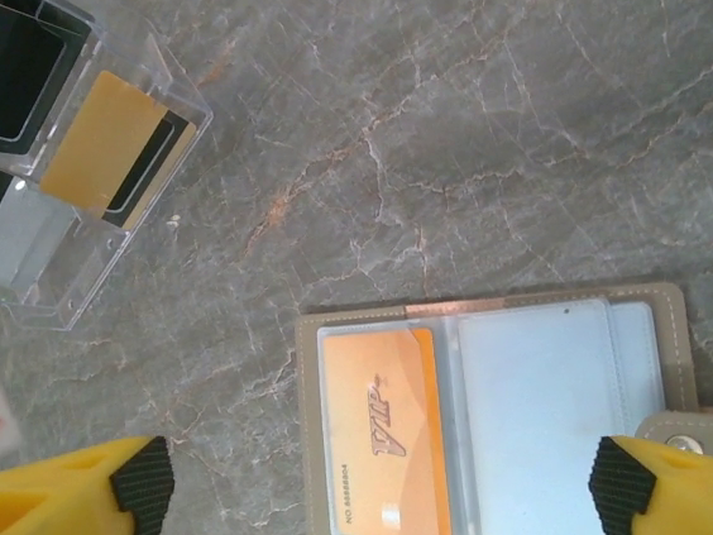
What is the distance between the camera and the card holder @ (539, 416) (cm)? It's 17.2 centimeters away.
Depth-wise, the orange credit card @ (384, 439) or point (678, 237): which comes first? Point (678, 237) is closest.
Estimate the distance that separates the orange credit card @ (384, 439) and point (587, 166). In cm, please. It's about 13.3 centimeters.
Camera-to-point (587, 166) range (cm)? Somewhere near 17.5 centimeters.
